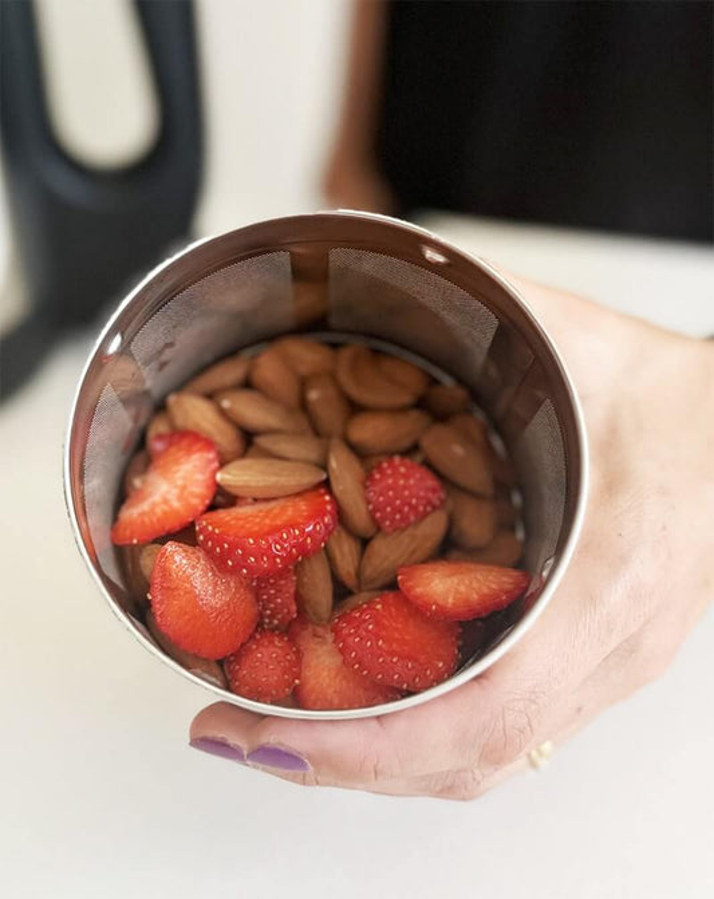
The metal filter basket has a width of 3.7in.
The metal rim has a width of 3.4in.
The estimated length of the almond seen at (268, 477) is 0.9in.
Between the metal rim and the almond seen at (268, 477), the one that comes first in depth is the metal rim.
Physically, the red strawberry seen at (268, 532) is about 1.1in in length.
